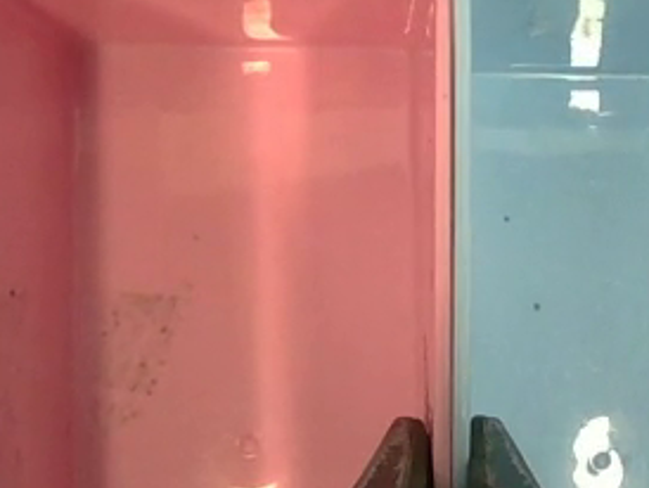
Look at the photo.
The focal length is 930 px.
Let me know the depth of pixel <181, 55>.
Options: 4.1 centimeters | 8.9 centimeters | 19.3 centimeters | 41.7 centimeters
19.3 centimeters
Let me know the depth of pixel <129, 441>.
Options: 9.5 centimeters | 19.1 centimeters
19.1 centimeters
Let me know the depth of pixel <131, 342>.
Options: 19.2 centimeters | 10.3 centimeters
19.2 centimeters
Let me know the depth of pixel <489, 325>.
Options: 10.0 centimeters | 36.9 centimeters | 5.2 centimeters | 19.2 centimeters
19.2 centimeters
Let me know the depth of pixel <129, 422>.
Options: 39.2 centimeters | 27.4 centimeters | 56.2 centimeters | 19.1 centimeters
19.1 centimeters
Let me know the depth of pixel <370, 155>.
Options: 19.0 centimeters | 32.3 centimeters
19.0 centimeters
